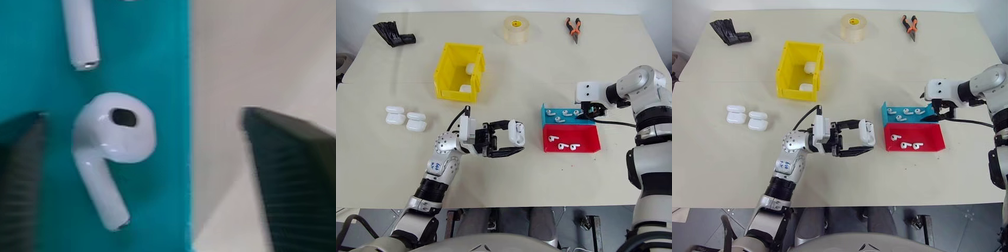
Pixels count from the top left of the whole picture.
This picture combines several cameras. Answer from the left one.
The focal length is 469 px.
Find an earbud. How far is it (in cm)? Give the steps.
Pixel: (110, 140)
Edges: (91, 197), (129, 95)
Size in pixels = sqrt((129 - 91)**2 + (197 - 95)**2) = 109 px
True size ~ 2.9 cm
Depth = focal length * true size / size in pixels = 469 * 2.9 / 109 = 12.5 cm
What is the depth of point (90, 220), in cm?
12.7
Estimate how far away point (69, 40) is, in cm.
11.5
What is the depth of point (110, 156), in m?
0.117
